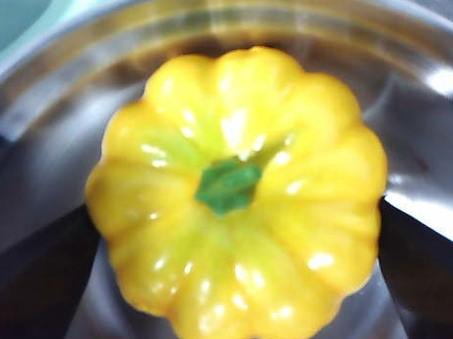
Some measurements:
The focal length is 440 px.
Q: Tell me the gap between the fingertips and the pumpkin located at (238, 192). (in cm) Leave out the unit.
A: 1.8
